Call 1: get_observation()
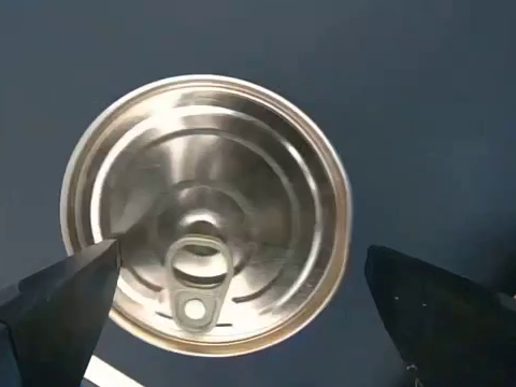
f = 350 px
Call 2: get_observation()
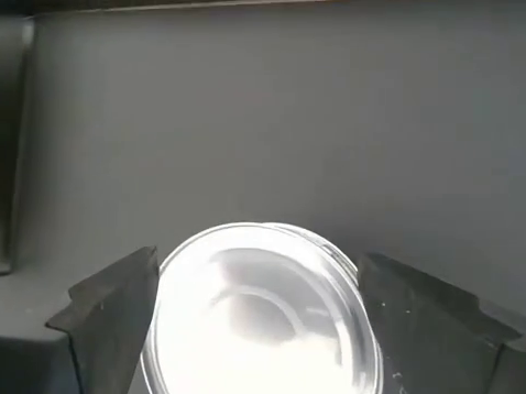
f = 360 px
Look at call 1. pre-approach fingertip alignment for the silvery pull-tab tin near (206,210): Left 12 mm; up 16 mm.
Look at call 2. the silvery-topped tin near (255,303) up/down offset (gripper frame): Down 35 mm.
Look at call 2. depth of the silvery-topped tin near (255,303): 147 mm.
